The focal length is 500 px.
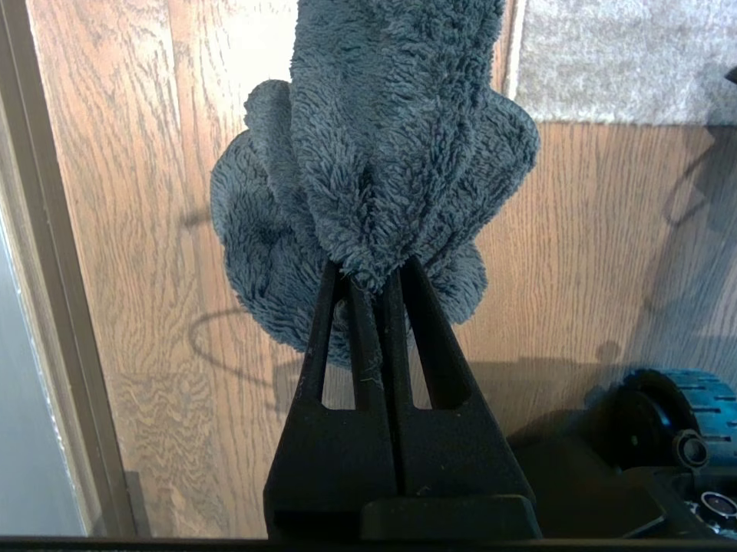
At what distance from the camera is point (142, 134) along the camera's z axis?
43.7 cm

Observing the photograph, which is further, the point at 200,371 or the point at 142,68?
the point at 200,371

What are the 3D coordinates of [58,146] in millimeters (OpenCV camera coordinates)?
(-282, -118, 434)

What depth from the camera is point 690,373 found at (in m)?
0.506

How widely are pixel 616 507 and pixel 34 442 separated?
50.1 centimetres

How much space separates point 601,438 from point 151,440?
1.720 feet

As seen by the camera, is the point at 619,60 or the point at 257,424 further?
the point at 257,424

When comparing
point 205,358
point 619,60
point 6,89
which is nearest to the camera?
point 6,89

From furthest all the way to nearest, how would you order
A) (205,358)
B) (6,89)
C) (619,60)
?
(205,358) > (619,60) > (6,89)

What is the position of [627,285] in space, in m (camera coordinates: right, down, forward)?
(0.262, 0.010, 0.529)

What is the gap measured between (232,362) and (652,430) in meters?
0.420

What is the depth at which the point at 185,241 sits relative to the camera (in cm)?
48.0

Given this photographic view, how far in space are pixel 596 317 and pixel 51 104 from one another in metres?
0.566

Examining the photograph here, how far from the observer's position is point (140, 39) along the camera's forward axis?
40.7cm

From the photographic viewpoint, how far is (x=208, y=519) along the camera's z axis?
627mm

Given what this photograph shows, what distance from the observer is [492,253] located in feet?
1.661

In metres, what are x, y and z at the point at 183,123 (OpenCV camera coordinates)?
(-0.166, -0.136, 0.437)

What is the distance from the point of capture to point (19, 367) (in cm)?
41.5

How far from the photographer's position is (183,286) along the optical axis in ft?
1.635

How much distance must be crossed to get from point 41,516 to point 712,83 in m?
0.724

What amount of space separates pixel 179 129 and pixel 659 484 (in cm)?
48.2

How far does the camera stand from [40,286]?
423mm

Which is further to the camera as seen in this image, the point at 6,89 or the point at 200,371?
the point at 200,371
